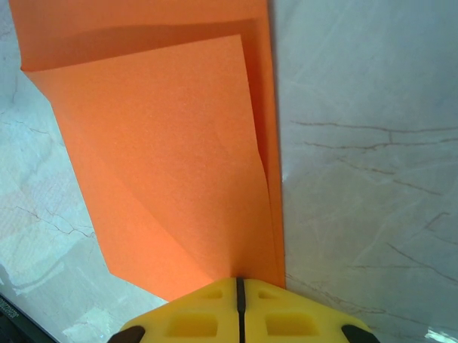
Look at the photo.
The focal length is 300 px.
Input: How far left or right should I steer the arm to line up with the orange sheet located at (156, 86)?
Output: 2.2 cm left.
Input: Estimate the distance from the camera to the orange sheet.
Output: 7.5 cm.
Input: Please tell me if, in the camera image, the end effector must shift up or down to be aimed at the orange sheet.
Output: Up.
